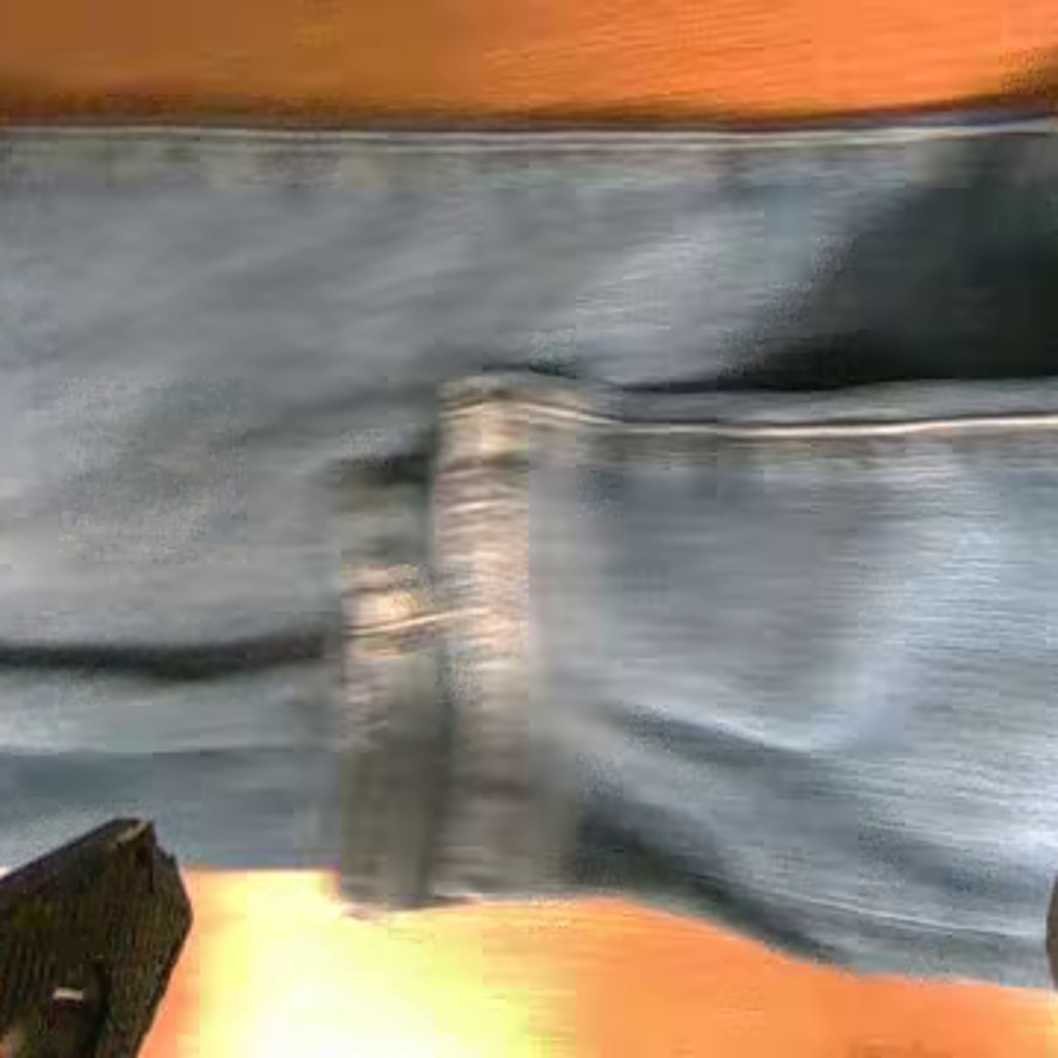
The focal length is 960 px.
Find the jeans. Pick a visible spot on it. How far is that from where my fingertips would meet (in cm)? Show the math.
Where the fingertips would meet: pixel (612, 875), depth ≈ 9.5 cm
Jeans: pixel (953, 518), depth ≈ 20.2 cm
Forward = object depth - fingertip depth = 20.2 - 9.5 = 10.7 cm
Right of the fingertips ≈ 7.2 cm
Down from the fingertips ≈ -3.6 cm
Distance = √(forward² + right² + down²) = √(10.7² + 7.2² + (-3.6)²) = 13.4 cm
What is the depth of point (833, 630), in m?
0.214
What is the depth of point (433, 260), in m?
0.252
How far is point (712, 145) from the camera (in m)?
0.231
